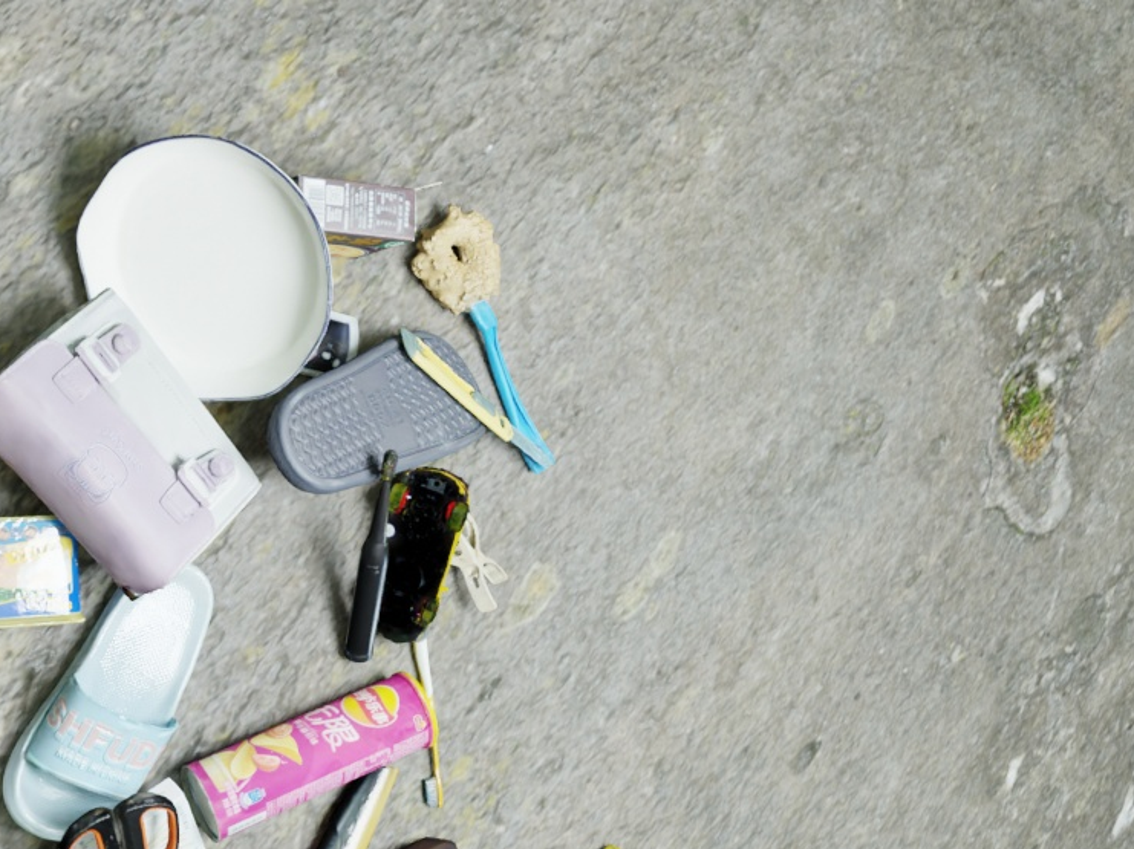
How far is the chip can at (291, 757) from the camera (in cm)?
118.2
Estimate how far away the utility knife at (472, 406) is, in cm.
122.0
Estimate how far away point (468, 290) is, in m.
1.234
